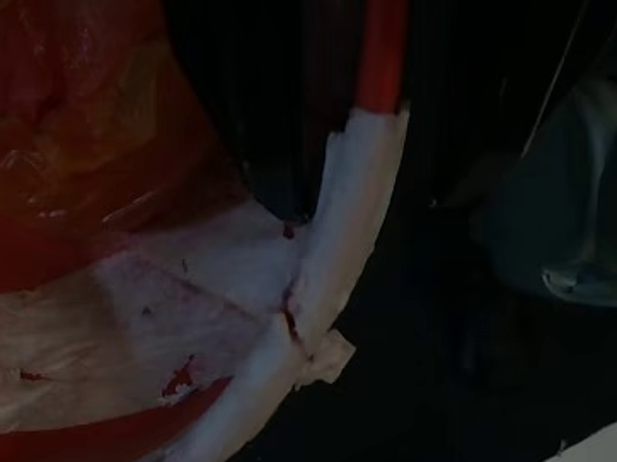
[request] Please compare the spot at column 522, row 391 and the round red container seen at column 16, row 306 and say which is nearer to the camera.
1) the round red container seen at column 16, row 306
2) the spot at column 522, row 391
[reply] 1
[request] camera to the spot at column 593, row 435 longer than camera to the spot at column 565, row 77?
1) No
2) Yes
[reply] 2
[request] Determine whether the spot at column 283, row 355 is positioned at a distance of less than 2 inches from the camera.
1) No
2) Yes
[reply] 1
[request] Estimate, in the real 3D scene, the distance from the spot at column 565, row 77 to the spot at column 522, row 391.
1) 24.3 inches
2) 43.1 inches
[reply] 1
